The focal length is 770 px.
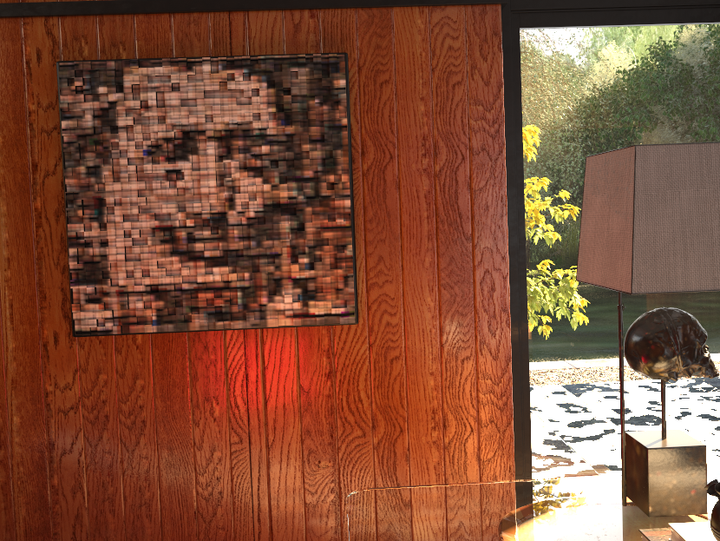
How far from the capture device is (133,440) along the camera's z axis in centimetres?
254

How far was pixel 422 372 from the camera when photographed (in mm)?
2569

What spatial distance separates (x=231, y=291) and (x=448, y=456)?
2.98 feet

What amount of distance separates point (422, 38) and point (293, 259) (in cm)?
83

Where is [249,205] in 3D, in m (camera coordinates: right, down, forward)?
(-0.35, -0.21, 2.44)

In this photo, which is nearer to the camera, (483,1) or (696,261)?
(696,261)

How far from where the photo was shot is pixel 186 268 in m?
2.45

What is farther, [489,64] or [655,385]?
[655,385]

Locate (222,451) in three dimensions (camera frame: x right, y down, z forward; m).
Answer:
(-0.45, 0.60, 2.56)

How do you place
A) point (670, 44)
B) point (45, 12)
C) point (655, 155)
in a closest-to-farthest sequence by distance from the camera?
1. point (655, 155)
2. point (45, 12)
3. point (670, 44)

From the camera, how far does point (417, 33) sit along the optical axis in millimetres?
2494

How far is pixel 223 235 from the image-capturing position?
2445 mm

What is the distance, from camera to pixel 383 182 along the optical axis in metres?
2.52

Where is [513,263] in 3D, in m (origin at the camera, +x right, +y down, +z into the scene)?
(0.52, -0.02, 2.62)

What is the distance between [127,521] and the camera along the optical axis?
2561mm

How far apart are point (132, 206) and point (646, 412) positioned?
188cm

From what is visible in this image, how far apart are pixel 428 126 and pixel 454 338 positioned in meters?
0.71

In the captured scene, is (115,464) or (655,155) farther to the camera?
(115,464)

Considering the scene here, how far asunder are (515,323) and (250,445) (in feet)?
3.23

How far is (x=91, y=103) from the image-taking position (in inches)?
94.4

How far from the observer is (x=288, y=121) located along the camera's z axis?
2.43 m

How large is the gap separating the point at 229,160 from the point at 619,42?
54.2 inches

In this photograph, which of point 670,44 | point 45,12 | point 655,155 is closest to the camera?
point 655,155
